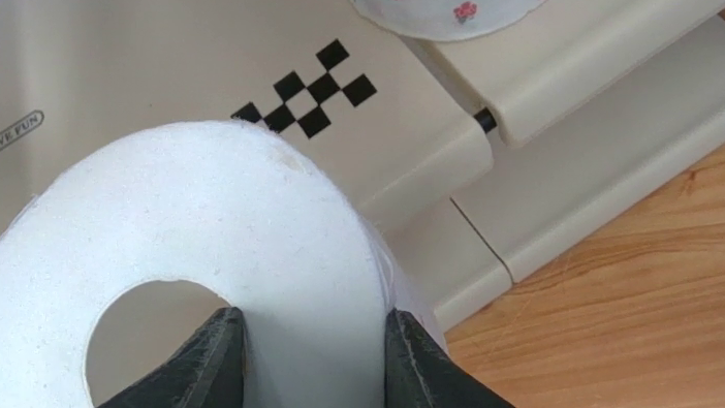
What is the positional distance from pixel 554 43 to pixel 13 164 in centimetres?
26.3

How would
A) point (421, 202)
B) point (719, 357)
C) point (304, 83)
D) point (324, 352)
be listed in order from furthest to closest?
1. point (719, 357)
2. point (304, 83)
3. point (421, 202)
4. point (324, 352)

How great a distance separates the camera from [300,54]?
31.6cm

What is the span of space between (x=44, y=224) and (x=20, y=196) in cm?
19.5

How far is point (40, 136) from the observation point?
330mm

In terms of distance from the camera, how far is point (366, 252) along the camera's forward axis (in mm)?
138

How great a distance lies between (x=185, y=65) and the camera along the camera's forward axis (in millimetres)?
328

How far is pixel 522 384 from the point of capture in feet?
1.488

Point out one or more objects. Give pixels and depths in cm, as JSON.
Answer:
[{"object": "plain white roll", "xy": [168, 229], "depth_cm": 14.3}, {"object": "shelf", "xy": [168, 34], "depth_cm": 33.7}]

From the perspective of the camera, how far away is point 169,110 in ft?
1.049

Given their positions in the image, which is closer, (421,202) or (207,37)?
(421,202)

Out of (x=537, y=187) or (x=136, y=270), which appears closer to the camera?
(x=136, y=270)

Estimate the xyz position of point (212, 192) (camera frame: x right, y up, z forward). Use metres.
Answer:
(-0.033, 0.002, 0.144)

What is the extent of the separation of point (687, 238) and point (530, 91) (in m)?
0.251

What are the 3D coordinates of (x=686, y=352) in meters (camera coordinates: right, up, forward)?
(0.209, -0.097, 0.442)

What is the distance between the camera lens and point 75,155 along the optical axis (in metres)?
0.321

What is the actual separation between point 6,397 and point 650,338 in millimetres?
412

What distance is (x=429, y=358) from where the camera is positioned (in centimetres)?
11.0
